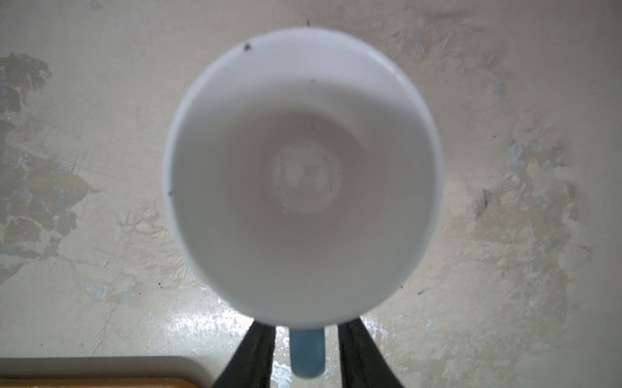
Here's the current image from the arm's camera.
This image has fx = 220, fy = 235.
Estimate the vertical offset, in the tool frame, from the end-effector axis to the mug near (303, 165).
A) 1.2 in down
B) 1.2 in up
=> B
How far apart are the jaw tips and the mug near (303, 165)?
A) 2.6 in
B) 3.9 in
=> B
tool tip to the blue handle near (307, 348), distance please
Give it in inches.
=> 0.6 in.
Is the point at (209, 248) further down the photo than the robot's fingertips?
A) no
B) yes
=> A
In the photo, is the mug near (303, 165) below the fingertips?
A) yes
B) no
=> B
